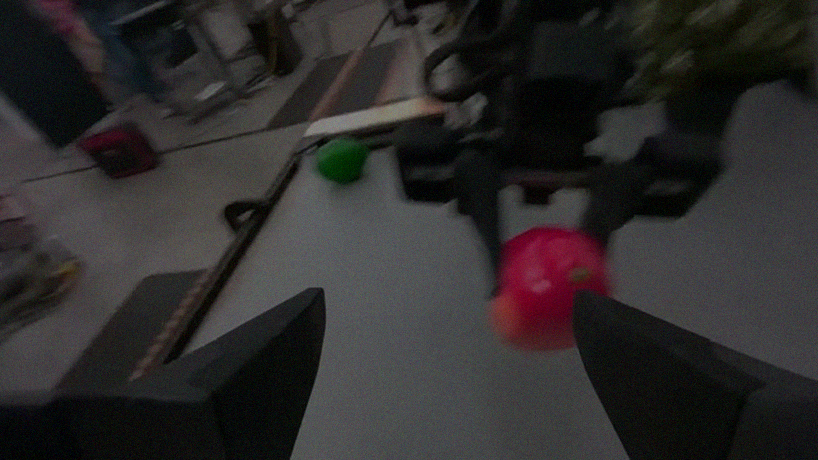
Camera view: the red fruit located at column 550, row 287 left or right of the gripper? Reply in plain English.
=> The red fruit located at column 550, row 287? right.
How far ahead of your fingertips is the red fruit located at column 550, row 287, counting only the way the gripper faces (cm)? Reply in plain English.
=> 7.5 cm forward.
